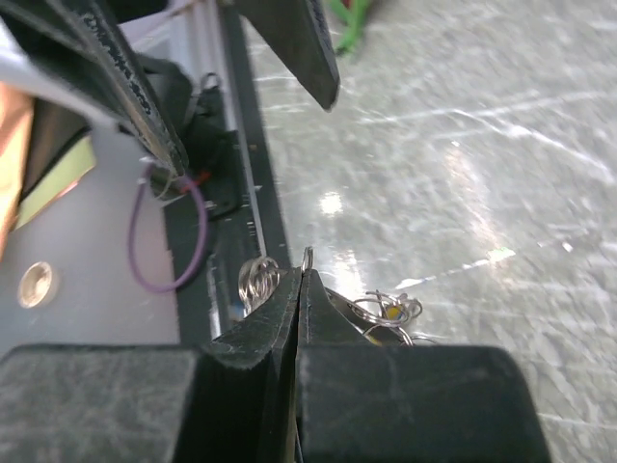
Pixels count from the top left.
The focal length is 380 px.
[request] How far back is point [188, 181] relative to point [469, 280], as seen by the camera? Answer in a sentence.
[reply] It's 14.6cm farther away.
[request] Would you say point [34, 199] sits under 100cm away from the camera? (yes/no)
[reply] yes
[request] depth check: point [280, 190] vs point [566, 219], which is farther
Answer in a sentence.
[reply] Point [280, 190] is farther.
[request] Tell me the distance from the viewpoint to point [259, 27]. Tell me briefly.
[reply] About 14.6cm from the camera.
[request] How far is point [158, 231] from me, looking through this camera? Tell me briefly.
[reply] Approximately 50.4cm.
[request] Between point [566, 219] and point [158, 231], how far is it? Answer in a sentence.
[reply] They're about 46.5cm apart.
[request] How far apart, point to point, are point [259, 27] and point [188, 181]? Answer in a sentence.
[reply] That's roughly 37.8cm.
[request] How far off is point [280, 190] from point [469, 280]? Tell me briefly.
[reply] Close to 23.4cm.
